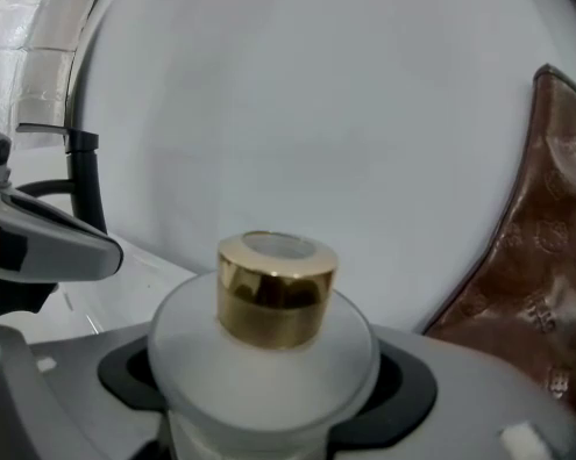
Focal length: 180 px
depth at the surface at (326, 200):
0.128 meters
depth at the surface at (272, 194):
0.141 meters
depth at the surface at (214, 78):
0.133 meters
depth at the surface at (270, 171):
0.137 meters
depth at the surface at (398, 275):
0.120 meters
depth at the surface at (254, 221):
0.152 meters
